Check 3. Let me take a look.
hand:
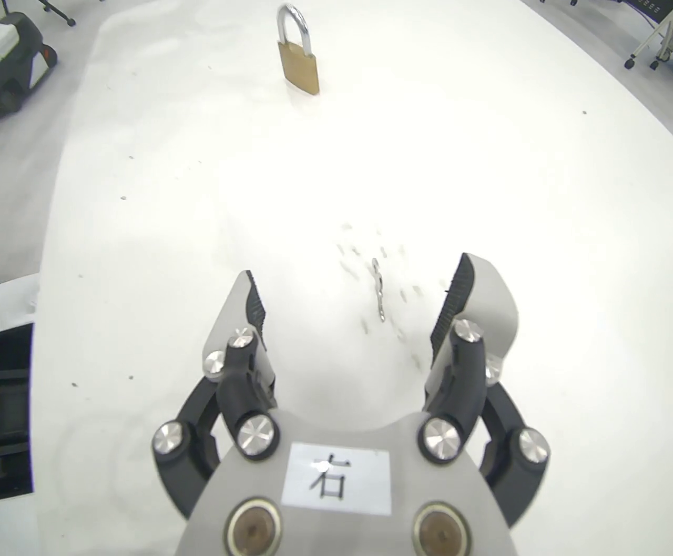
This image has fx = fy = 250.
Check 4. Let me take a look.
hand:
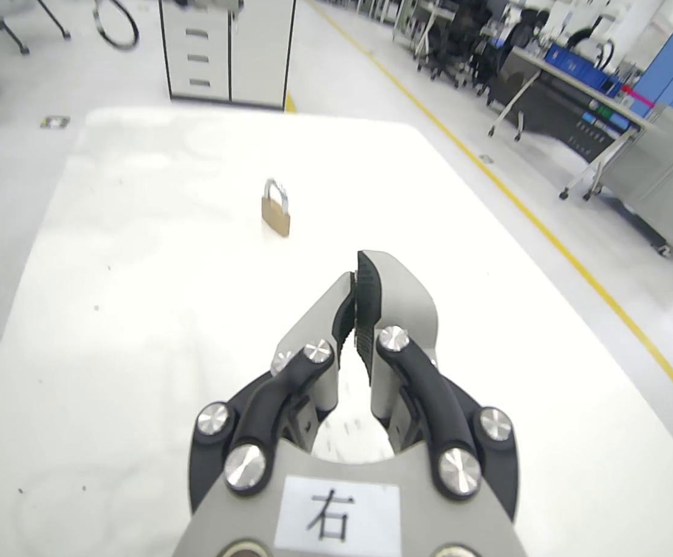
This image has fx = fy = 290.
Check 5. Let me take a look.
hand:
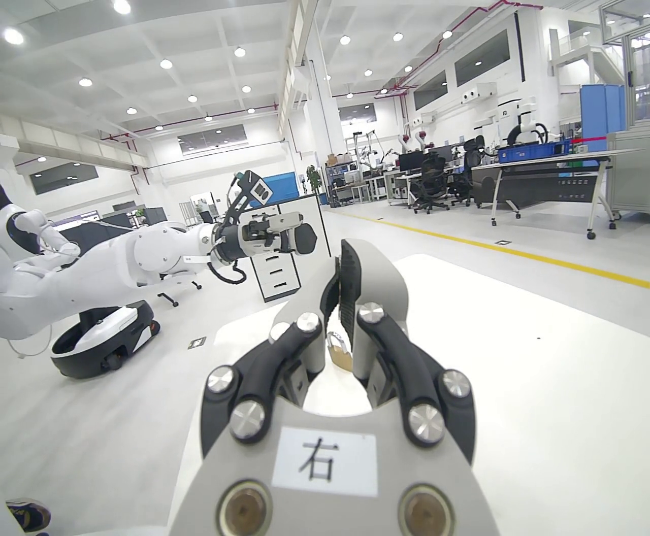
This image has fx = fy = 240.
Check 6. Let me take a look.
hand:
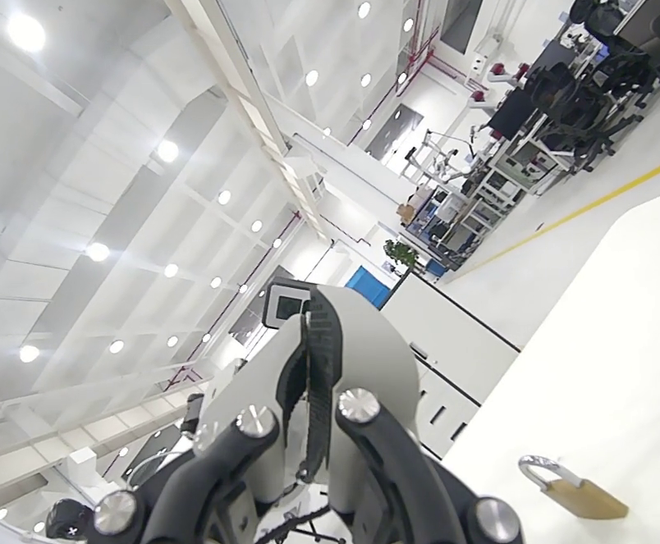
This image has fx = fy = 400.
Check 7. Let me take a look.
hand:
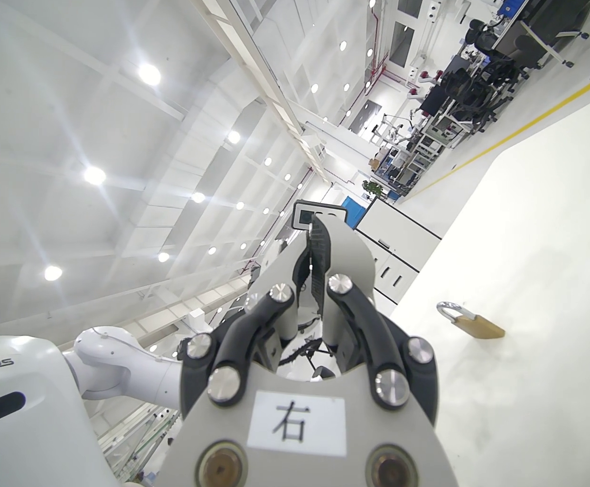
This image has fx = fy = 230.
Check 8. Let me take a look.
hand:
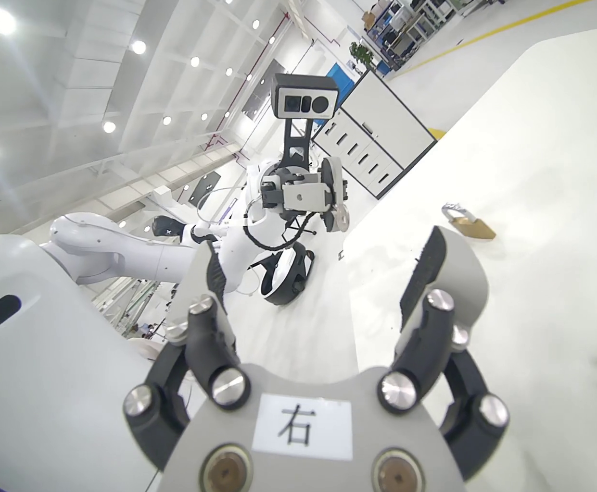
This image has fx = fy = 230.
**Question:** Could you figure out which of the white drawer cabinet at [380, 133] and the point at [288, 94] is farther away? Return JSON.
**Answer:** {"value": "white drawer cabinet at [380, 133]"}

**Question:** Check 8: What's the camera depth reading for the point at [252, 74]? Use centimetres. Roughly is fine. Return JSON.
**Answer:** {"value_cm": 492}

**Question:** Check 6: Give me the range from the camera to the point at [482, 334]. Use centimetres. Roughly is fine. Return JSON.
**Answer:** {"value_cm": 214}

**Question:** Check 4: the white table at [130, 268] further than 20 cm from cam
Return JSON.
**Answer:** {"value": true}

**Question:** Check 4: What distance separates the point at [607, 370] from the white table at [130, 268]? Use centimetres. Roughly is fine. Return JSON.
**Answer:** {"value_cm": 51}

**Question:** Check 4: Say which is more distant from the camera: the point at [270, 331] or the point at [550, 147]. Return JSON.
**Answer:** {"value": "point at [550, 147]"}

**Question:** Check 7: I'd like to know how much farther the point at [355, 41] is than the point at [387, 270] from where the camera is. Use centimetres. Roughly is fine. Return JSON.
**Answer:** {"value_cm": 321}

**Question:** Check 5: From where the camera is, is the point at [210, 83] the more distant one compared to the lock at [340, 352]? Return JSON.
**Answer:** {"value": true}

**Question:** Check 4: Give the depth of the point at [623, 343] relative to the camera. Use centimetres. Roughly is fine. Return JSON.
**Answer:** {"value_cm": 130}

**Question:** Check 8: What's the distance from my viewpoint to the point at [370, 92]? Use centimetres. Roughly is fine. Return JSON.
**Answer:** {"value_cm": 155}

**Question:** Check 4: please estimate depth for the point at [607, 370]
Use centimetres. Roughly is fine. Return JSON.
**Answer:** {"value_cm": 29}

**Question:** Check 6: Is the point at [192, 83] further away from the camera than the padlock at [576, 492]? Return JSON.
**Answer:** {"value": true}

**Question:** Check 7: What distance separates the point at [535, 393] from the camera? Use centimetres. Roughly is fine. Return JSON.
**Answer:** {"value_cm": 17}

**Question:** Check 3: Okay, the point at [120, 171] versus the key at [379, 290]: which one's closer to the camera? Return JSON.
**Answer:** {"value": "key at [379, 290]"}

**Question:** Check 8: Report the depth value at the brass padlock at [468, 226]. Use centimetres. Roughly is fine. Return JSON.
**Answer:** {"value_cm": 25}

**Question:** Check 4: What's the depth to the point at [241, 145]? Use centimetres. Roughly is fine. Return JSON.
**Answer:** {"value_cm": 45}

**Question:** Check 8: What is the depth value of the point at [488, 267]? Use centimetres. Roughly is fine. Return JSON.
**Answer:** {"value_cm": 23}

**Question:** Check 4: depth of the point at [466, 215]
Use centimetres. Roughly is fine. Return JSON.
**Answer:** {"value_cm": 44}

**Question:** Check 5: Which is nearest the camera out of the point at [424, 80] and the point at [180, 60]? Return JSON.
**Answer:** {"value": "point at [180, 60]"}

